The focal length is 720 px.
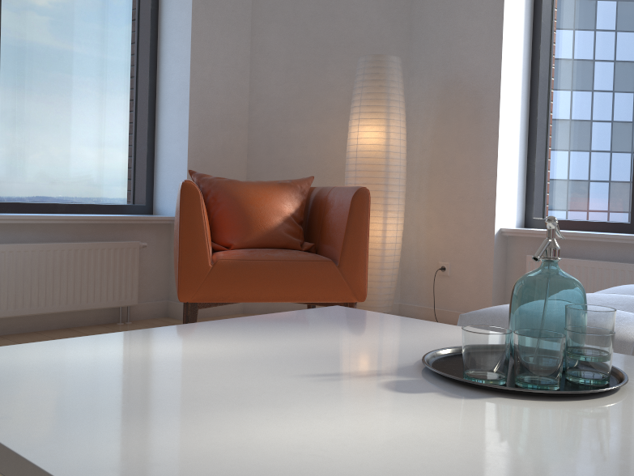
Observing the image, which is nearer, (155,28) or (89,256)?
(89,256)

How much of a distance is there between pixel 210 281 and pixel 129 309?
1078 millimetres

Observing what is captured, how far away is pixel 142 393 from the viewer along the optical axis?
1.01m

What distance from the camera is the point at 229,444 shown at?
2.67 feet

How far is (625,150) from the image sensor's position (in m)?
4.01

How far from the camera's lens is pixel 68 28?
13.3 feet

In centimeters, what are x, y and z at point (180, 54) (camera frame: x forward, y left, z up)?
(419, 80, 108)

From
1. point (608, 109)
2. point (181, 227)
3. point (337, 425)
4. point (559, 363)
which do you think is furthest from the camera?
point (608, 109)

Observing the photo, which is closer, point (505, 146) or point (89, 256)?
point (89, 256)

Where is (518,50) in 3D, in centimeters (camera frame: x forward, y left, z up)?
(414, -117, 109)

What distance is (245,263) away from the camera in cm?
320

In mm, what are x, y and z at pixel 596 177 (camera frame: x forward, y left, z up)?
(4129, -1608, 348)

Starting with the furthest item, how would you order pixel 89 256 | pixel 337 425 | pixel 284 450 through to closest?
pixel 89 256 → pixel 337 425 → pixel 284 450

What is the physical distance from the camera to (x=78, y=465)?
2.42ft

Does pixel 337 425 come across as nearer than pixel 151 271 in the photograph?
Yes

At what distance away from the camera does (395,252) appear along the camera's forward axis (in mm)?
4053

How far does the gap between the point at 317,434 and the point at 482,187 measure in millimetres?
3433

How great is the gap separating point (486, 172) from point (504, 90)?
47 cm

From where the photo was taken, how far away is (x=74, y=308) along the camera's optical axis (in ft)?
12.3

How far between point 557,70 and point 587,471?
390 cm

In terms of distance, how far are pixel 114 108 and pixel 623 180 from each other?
9.80 ft

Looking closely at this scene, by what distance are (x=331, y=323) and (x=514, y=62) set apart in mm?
2974

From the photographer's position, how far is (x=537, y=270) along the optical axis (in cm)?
125
